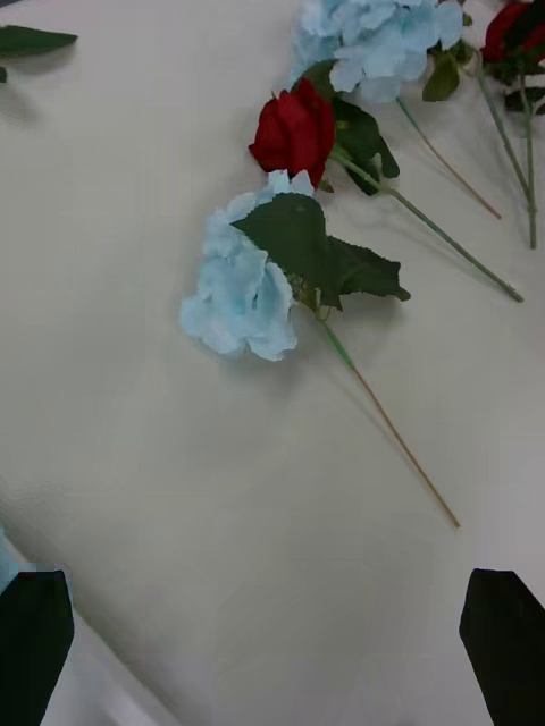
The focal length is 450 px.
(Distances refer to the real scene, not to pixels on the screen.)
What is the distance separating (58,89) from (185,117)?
108 mm

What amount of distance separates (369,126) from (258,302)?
252 mm

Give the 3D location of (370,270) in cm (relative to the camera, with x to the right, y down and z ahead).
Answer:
(8.2, -7.6, 36.4)

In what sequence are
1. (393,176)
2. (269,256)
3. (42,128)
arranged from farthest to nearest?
(393,176)
(42,128)
(269,256)

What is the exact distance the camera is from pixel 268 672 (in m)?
0.29

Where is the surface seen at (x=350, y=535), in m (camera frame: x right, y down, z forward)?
(0.060, 0.130, 0.333)

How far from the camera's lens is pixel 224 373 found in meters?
0.34

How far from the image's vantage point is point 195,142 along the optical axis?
40.2cm

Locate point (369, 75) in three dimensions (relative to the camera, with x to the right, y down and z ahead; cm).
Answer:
(8.8, -25.5, 39.0)

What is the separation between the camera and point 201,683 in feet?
0.91

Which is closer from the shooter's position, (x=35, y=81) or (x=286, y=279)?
(x=286, y=279)

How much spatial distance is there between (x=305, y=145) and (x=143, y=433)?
0.27 meters

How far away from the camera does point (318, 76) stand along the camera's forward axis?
39.6 cm

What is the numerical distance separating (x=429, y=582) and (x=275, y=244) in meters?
0.28

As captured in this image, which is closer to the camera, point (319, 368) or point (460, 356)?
point (319, 368)

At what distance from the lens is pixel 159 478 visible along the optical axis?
0.31 metres

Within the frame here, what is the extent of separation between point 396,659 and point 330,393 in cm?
19.9

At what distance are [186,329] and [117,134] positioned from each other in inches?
7.69

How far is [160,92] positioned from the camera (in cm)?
40.8

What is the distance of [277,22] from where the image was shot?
0.48 meters

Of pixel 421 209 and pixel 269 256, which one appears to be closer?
pixel 269 256

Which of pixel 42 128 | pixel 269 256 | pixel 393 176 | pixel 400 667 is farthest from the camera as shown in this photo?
pixel 393 176

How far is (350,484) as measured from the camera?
0.35 m
